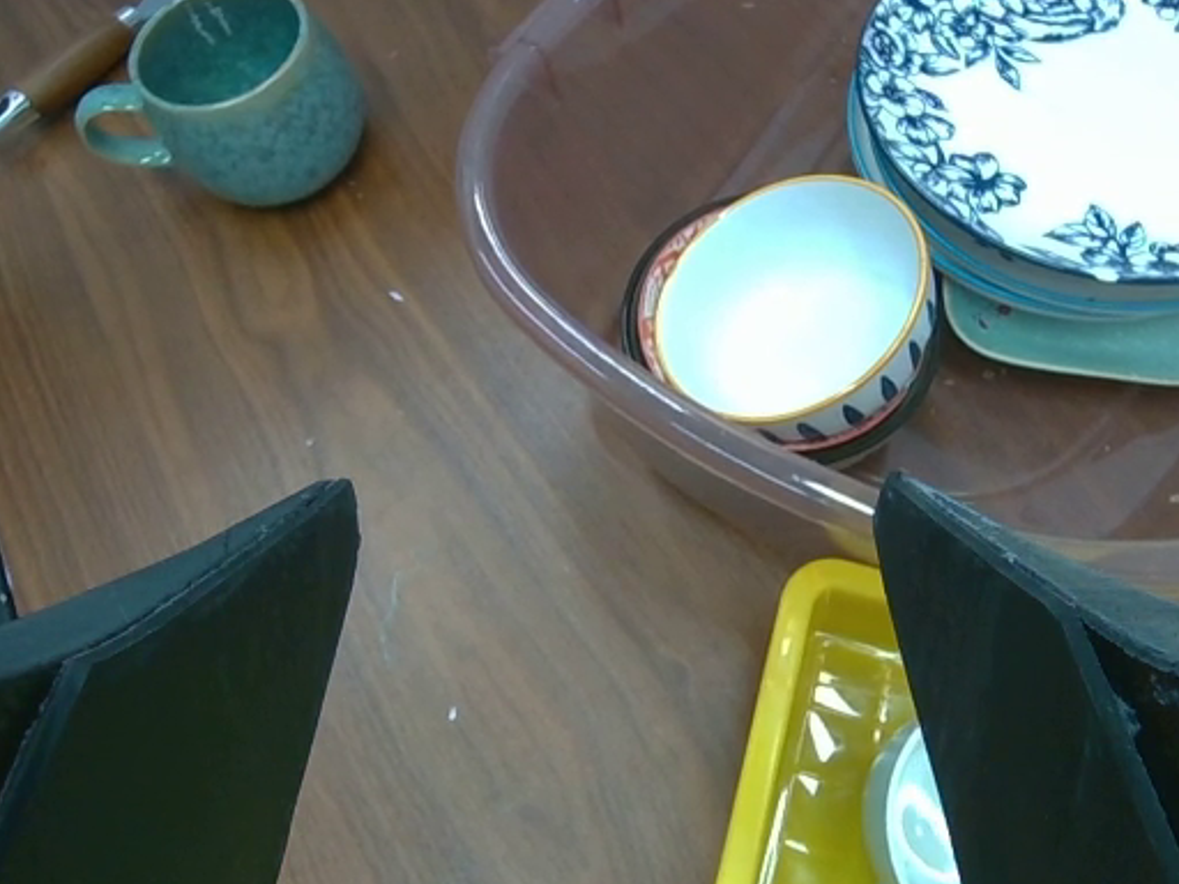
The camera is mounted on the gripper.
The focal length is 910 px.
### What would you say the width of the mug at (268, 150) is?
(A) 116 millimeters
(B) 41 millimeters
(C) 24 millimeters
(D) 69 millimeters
(A)

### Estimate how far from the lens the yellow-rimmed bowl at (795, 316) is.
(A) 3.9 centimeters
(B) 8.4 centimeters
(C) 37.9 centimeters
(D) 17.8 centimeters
(C)

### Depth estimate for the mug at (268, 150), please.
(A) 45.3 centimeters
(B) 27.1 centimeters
(A)

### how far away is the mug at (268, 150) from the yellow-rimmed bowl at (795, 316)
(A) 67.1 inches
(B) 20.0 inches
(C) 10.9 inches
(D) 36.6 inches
(C)

